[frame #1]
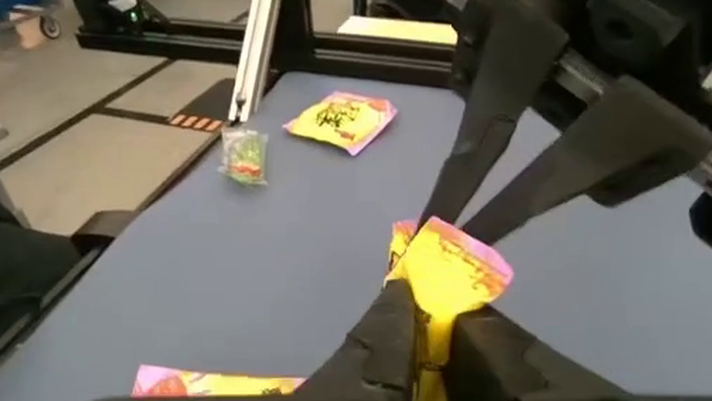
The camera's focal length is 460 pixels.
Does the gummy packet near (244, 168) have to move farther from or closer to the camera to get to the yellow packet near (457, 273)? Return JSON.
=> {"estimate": "closer"}
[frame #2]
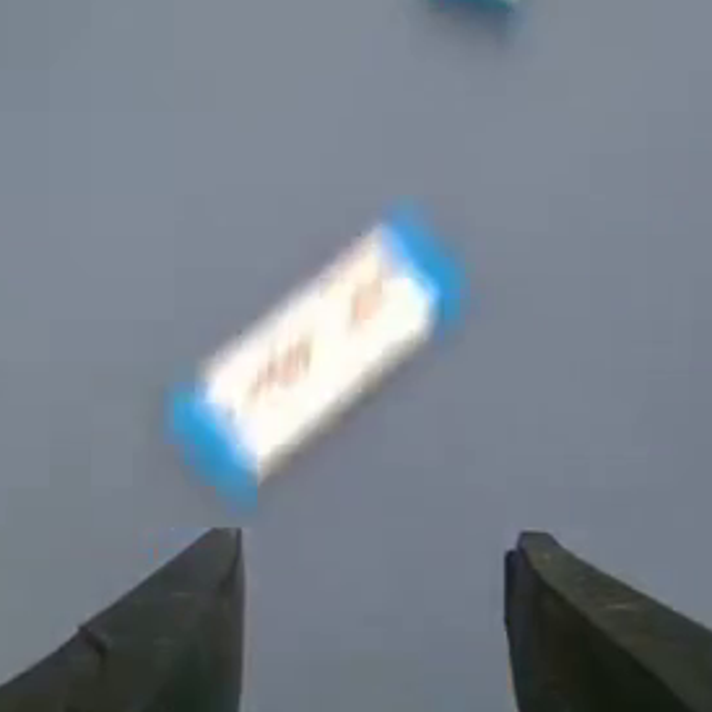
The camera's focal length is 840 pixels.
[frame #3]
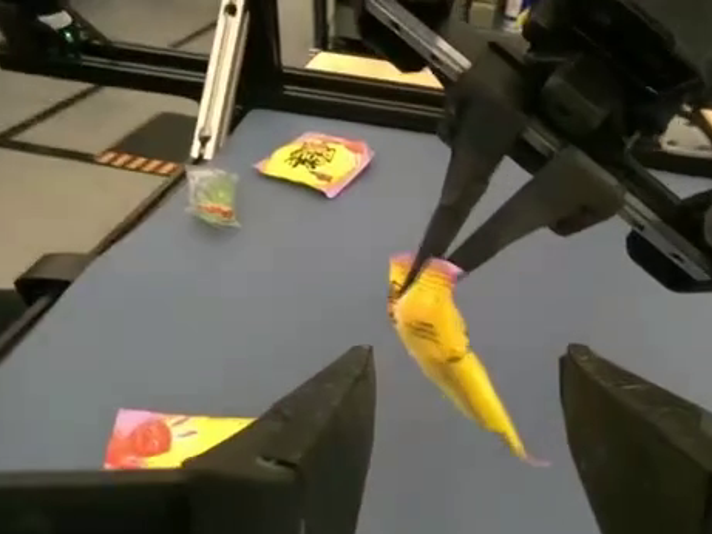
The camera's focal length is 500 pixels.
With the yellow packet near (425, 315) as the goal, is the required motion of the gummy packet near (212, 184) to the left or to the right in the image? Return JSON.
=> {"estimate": "right"}
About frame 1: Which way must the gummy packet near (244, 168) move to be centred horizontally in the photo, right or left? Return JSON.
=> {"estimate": "right"}
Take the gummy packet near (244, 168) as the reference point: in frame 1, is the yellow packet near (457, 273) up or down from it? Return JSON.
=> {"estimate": "down"}
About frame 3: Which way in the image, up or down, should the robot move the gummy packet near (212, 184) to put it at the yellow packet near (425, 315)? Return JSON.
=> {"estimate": "down"}
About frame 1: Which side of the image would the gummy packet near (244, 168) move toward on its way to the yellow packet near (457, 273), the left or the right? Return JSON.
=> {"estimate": "right"}
